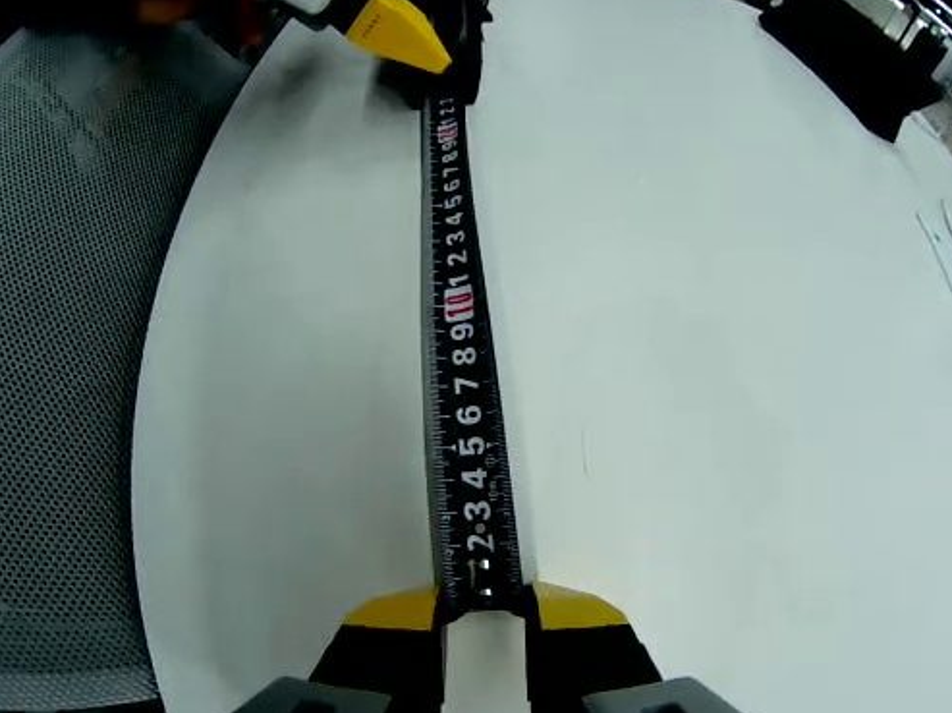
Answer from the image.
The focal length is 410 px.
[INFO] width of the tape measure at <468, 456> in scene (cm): 2.3
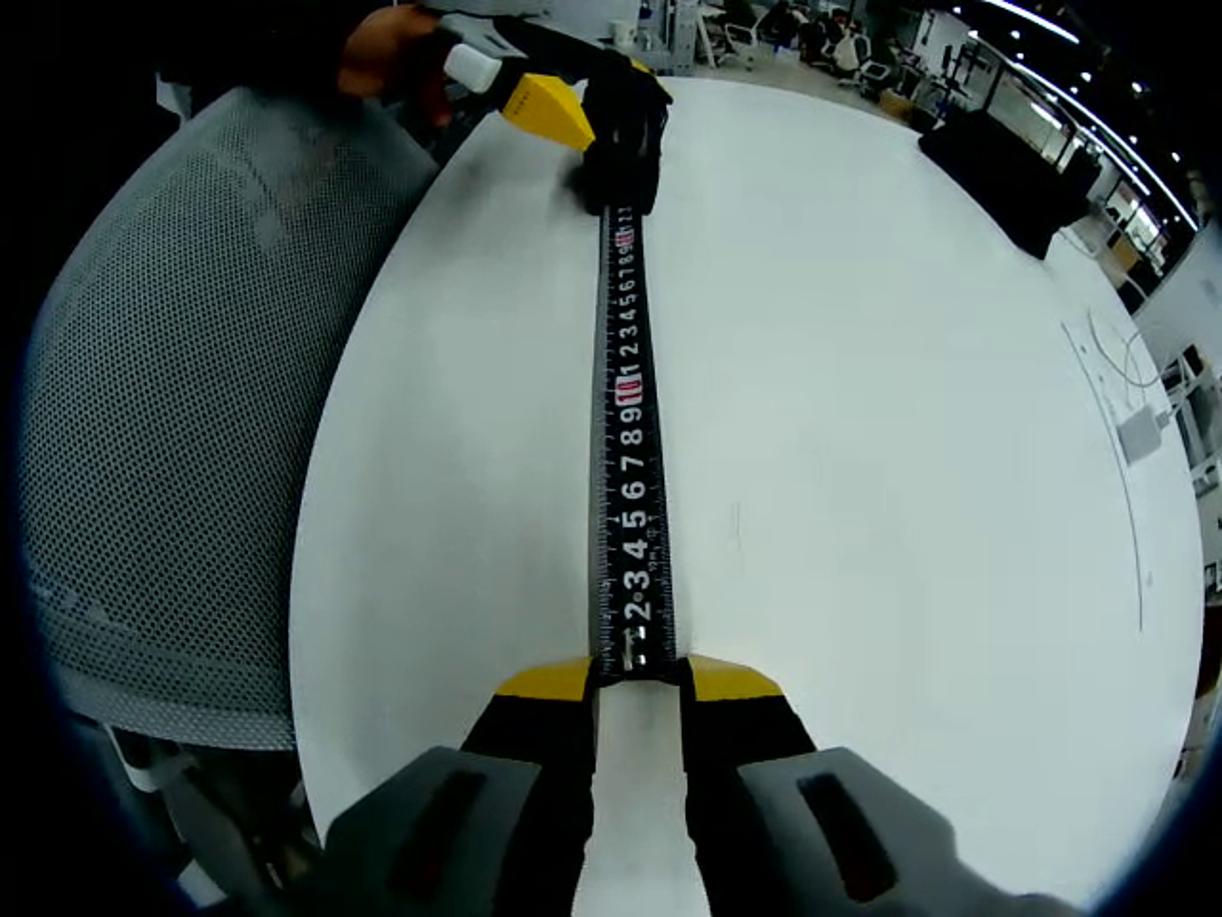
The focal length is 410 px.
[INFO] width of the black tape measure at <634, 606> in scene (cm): 2.4
